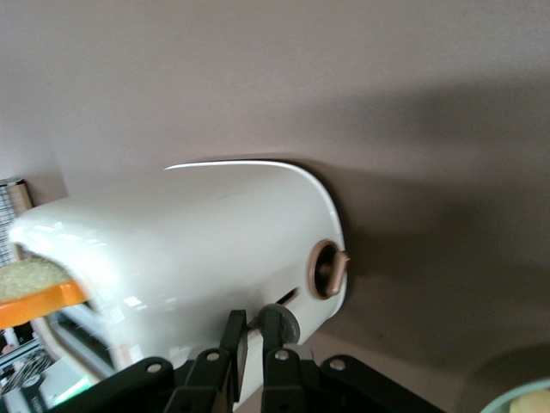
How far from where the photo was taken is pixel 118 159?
1.455 feet

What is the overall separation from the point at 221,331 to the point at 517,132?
0.177 metres

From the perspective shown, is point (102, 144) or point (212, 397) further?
point (102, 144)

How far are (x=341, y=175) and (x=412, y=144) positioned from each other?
0.053 metres

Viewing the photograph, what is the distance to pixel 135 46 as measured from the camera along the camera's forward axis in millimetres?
346

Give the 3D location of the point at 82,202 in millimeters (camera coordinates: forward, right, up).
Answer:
(207, -124, 3)

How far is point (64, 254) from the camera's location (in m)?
0.165

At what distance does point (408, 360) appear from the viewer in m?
0.248

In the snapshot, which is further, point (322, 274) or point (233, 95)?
point (233, 95)

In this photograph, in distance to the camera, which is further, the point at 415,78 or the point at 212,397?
the point at 415,78

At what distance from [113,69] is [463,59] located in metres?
0.371

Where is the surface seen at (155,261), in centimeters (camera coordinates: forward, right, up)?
(14.6, -5.4, -2.4)

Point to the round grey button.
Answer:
(283,323)

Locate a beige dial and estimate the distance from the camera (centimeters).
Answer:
(330, 272), 21.2 centimeters

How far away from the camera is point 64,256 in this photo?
16.5 cm

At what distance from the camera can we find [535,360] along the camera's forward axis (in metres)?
0.192

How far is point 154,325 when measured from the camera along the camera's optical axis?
139mm

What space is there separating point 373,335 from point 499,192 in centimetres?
14.5

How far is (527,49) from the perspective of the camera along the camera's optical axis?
154mm
